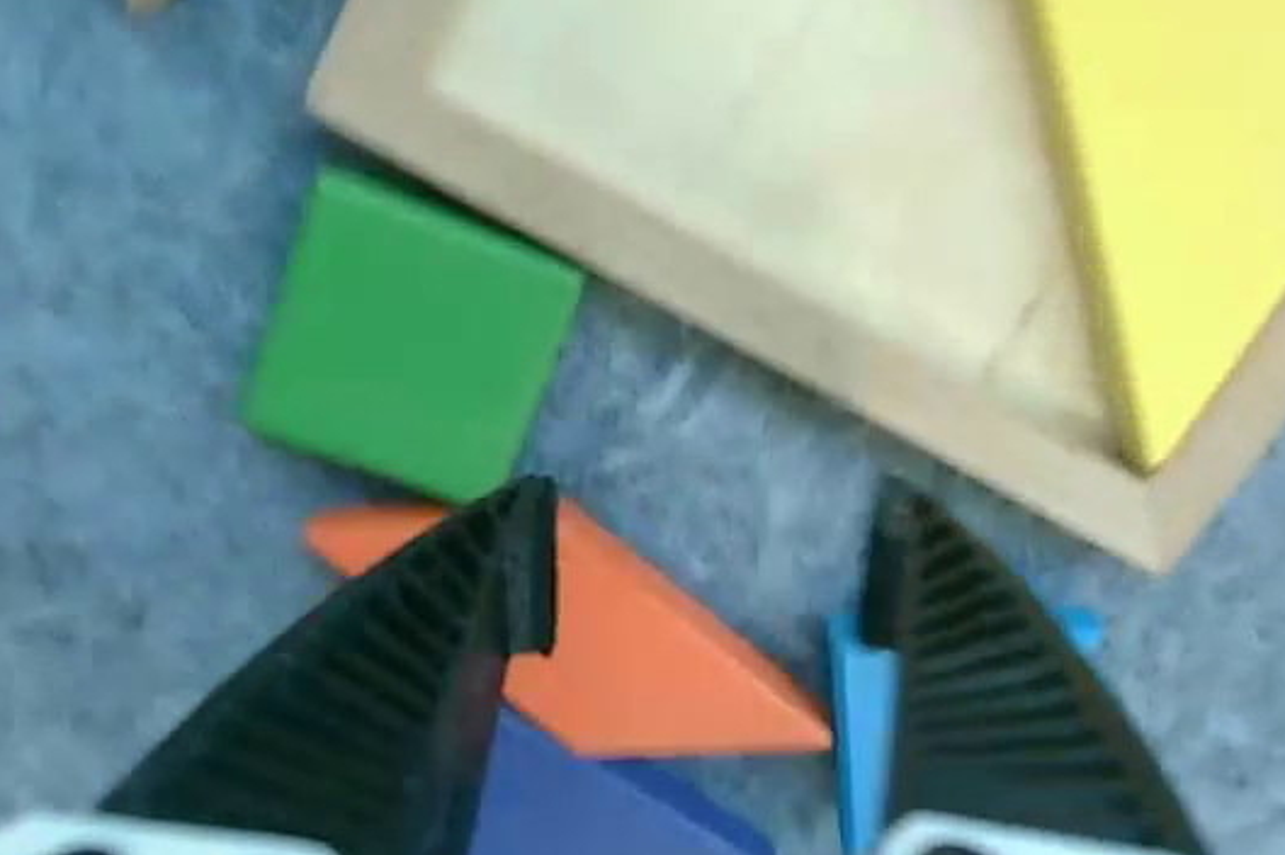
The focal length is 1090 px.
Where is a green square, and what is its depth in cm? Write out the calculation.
Position in the image: (411, 346)
Edge pixels: (282, 296), (544, 386)
Size in pixels = √((544 - 282)² + (386 - 296)²) = 277 px
Physical size ≈ 3.4 cm
Distance from the camera = focal length × physical size / size in pixels = 1090 × 3.4 / 277 = 13.4 cm
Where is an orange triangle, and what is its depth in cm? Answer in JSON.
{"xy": [649, 678], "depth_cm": 14.3}
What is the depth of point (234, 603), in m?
0.15
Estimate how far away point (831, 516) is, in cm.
14.5
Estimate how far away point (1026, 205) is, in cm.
13.2
